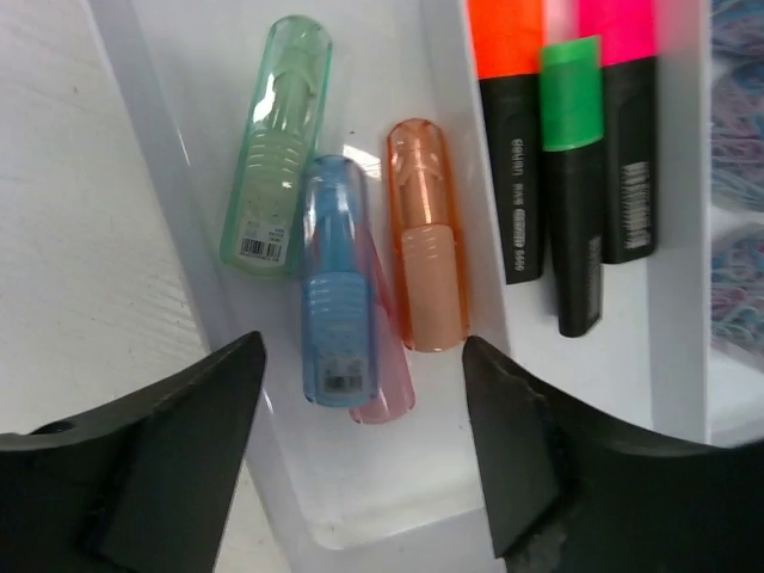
Input: quick check: the pink marker at (624,23) left or right of the tool tip
Output: right
Input: Tell me how far the end effector's fingertips are from the blue marker at (338,259). (in millimetres)
Output: 29 mm
Input: How far laterally do the gripper fingers have to travel to be aligned with the white tray at (373,498)? (in millimetres)
Output: right: 2 mm
